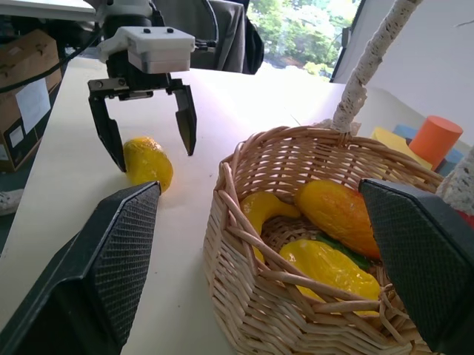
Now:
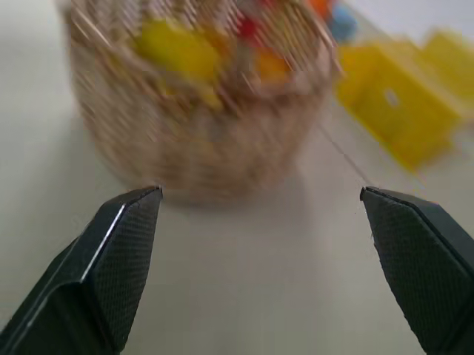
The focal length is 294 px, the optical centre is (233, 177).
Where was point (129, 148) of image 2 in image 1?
[259, 321]
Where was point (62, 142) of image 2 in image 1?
[185, 285]
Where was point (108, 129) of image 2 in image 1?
[240, 298]
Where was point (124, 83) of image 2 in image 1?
[273, 270]
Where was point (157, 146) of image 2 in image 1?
[292, 330]
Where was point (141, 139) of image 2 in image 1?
[276, 319]
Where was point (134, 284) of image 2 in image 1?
on the gripper
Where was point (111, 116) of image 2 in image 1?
[248, 290]
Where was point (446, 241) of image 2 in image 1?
on the gripper
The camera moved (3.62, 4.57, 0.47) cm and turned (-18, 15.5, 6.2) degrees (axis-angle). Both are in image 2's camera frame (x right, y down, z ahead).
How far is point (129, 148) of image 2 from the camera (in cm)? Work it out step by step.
In image 1: (259, 321)
Lens distortion: small
Without the rotation = (259, 321) rotated by (18, -15.5, -6.2) degrees = (189, 220)
Shift in y = 220 - 148 = 72 px
Pixels from centre = 220 - 177 = 43 px
Depth = (focal length * move down - pixels from centre * move ahead) / shift = (294 * 4.57 - 43 * 0.47) / 72 = (1343.58 - 20.21) / 72 = 1323.37 / 72 = 18.4 cm
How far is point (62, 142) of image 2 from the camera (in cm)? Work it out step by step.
In image 1: (185, 285)
Lens distortion: small
Without the rotation = (185, 285) rotated by (18, -15.5, -6.2) degrees = (111, 201)
Shift in y = 201 - 142 = 59 px
Pixels from centre = 201 - 177 = 24 px
Depth = (focal length * move down - pixels from centre * move ahead) / shift = (294 * 4.57 - 24 * 0.47) / 59 = (1343.58 - 11.28) / 59 = 1332.3 / 59 = 22.6 cm
